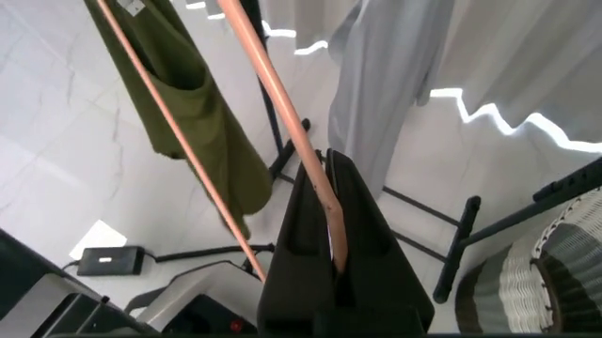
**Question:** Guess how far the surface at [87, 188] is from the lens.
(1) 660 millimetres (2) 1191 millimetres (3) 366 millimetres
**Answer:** (2) 1191 millimetres

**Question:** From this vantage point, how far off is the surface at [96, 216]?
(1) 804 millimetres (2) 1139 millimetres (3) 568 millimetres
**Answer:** (2) 1139 millimetres

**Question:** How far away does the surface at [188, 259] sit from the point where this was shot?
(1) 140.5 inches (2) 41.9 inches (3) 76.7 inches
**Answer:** (2) 41.9 inches

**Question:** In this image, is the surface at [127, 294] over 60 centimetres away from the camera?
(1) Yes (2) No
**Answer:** (1) Yes

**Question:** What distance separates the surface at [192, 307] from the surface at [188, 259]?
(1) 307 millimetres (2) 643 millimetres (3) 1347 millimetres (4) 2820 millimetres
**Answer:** (1) 307 millimetres

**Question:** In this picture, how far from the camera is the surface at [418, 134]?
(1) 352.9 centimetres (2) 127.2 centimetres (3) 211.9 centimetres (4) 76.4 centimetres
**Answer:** (2) 127.2 centimetres

